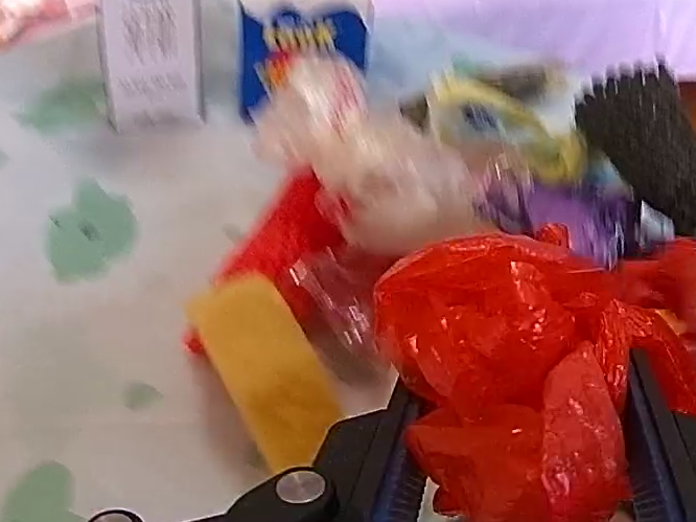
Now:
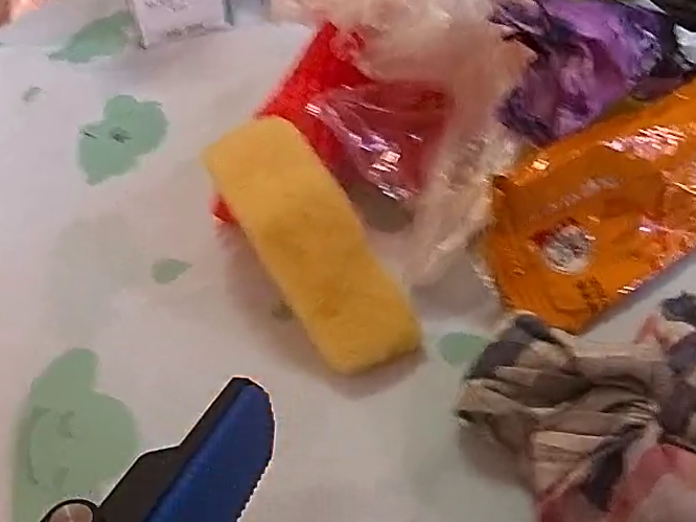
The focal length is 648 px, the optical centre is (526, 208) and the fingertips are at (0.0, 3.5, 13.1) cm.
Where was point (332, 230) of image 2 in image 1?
[312, 407]
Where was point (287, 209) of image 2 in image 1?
[273, 384]
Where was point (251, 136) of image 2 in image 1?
[237, 298]
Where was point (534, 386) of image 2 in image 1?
out of view
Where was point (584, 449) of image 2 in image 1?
out of view
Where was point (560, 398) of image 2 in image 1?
out of view
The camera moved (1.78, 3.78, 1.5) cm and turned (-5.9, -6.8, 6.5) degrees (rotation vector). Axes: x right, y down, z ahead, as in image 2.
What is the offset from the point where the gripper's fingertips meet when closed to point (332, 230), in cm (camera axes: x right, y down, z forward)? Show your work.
Match in image 1: (312, 407)
Lens distortion: too large to triangulate
Depth ~ 16.9 cm
Right of the camera = (x - centre x) * depth / focal length = (332 - 526) * 16.9 / 648 = -5.1 cm
Down from the camera = (y - centre y) * depth / focal length = (230 - 208) * 16.9 / 648 = 0.6 cm
Offset = (right, down, depth) - fingertips = (-5.1, 0.6, 16.9) - (0.0, 3.5, 13.1) = (-5.1, -2.9, 3.8) cm
Would the fingertips close on that exact spot? no
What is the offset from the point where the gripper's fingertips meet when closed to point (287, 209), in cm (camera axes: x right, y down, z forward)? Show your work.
Match in image 1: (273, 384)
Lens distortion: too large to triangulate
Depth ~ 16.6 cm
Right of the camera ~ -6.4 cm
Down from the camera ~ 0.0 cm
Offset = (right, down, depth) - fingertips = (-6.4, 0.0, 16.6) - (0.0, 3.5, 13.1) = (-6.4, -3.5, 3.5) cm
Would the fingertips close on that exact spot? no
